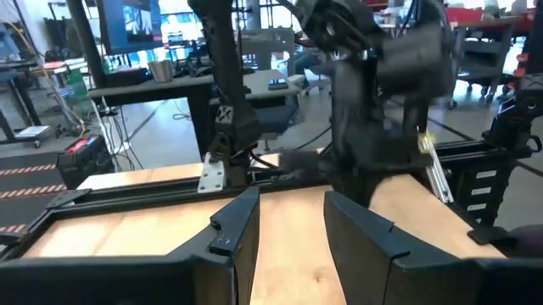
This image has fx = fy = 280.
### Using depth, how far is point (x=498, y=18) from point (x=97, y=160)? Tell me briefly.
distance from point (x=498, y=18) to point (x=97, y=160) is roughly 4.24 m

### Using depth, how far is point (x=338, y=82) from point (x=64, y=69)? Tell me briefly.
distance from point (x=338, y=82) to point (x=64, y=69) is roughly 4.62 m

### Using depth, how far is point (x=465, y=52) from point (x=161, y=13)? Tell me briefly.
distance from point (x=465, y=52) to point (x=161, y=13) is roughly 3.59 m

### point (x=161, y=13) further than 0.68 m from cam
yes

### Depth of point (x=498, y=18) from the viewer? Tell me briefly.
The depth at point (x=498, y=18) is 2.94 m.

